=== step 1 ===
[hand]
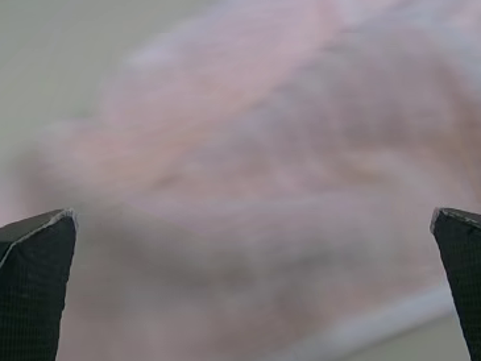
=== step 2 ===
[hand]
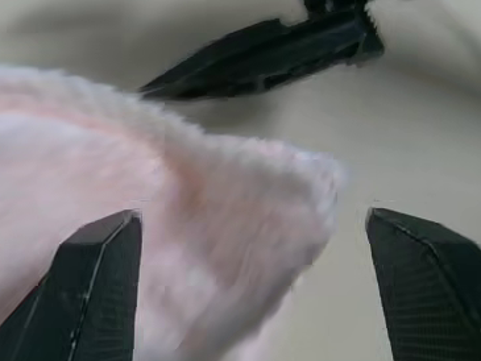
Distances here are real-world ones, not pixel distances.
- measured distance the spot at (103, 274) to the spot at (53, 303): 1 centimetre
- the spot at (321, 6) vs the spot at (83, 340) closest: The spot at (83, 340)
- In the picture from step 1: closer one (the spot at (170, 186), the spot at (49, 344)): The spot at (49, 344)
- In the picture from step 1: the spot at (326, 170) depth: 18 centimetres
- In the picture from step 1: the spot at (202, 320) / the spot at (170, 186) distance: 5 centimetres
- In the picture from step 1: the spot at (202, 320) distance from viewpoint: 15 centimetres
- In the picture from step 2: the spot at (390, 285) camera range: 10 centimetres
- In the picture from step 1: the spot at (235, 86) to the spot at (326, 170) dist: 6 centimetres
